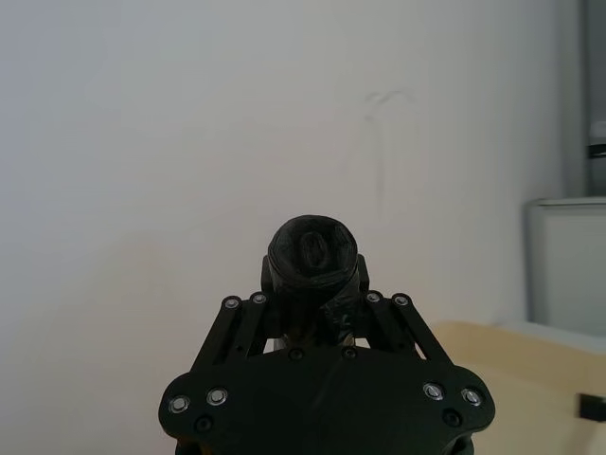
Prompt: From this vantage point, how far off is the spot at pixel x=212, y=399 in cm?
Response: 10.3

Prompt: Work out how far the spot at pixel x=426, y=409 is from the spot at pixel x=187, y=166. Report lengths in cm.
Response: 31.4

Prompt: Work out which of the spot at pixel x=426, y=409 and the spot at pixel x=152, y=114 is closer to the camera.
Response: spot at pixel x=426, y=409

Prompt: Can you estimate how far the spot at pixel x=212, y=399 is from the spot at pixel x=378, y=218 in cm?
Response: 44.4

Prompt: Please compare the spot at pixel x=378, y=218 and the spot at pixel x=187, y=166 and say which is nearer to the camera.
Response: spot at pixel x=187, y=166

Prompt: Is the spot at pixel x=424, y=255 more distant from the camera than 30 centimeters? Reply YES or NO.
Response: YES

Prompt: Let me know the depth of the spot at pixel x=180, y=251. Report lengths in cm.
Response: 36.1

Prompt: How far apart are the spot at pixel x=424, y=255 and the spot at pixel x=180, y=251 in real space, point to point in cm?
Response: 39.1

